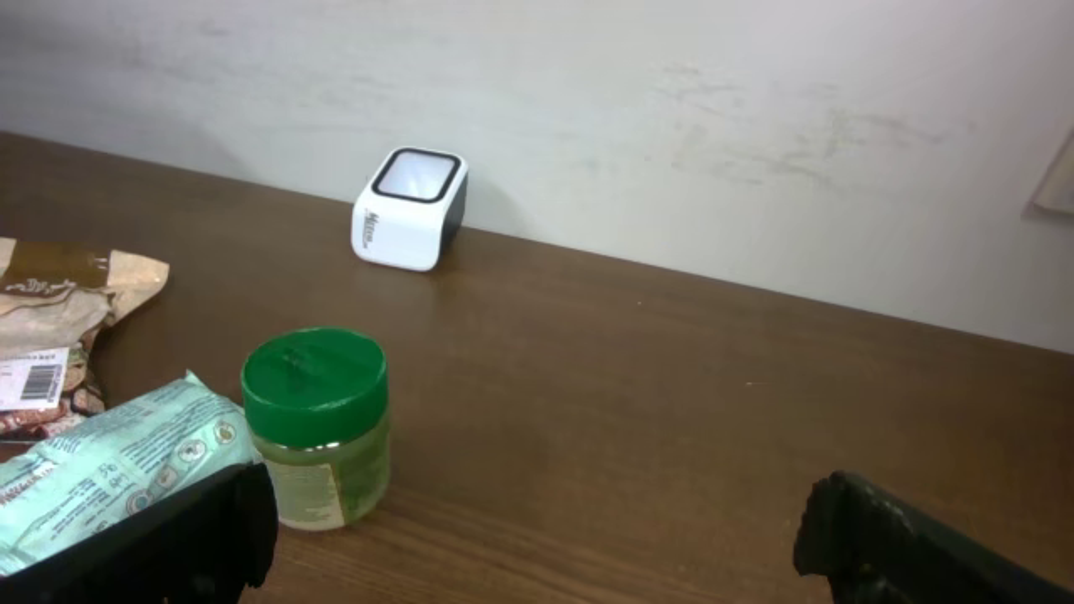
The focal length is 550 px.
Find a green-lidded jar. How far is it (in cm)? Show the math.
Location: (314, 371)
Endpoints: (313, 329), (319, 529)
Size in pixels = √((319 − 313)² + (529 − 329)²) = 200 px
Physical size ≈ 10.0 cm
Depth = focal length × physical size / size in pixels = 550 × 10.0 / 200 = 27.5 cm
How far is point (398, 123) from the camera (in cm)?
61.9
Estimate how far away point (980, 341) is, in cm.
56.1
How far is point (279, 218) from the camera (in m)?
0.610
